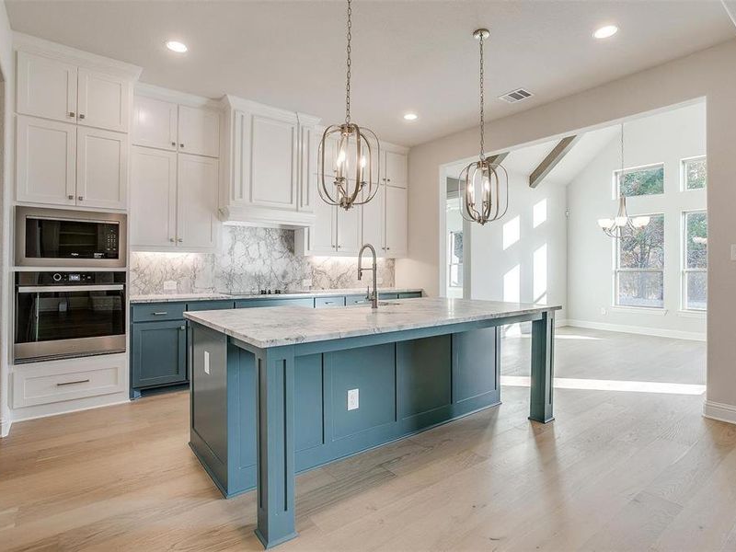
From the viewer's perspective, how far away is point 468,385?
3.33 meters

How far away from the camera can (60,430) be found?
3069 mm

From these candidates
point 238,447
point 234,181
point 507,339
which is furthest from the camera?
point 507,339

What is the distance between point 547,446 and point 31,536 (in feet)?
8.90

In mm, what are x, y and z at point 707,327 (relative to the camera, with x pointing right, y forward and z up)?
(2594, 3220, -390)

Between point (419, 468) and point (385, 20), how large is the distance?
2912 mm

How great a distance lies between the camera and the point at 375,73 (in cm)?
376

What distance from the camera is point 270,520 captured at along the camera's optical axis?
178 cm

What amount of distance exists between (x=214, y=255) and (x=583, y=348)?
5139mm

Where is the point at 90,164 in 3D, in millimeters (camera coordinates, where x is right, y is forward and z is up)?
(-2236, 3513, 902)

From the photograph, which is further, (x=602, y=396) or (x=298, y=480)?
(x=602, y=396)

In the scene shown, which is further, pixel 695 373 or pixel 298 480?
pixel 695 373

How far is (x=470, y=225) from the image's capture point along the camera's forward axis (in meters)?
6.94

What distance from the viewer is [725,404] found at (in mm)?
3127

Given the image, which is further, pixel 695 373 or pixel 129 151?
pixel 695 373

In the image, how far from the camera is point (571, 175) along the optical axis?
28.0ft

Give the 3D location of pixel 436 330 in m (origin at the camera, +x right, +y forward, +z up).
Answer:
(0.38, 2.39, -0.31)

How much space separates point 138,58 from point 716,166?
181 inches

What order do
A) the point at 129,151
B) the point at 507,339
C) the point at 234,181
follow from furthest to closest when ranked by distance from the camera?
the point at 507,339
the point at 234,181
the point at 129,151

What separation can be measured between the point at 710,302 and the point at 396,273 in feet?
12.3

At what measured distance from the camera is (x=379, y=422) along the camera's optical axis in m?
2.74

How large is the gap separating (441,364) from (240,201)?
2611mm

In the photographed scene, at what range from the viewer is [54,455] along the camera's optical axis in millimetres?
2654
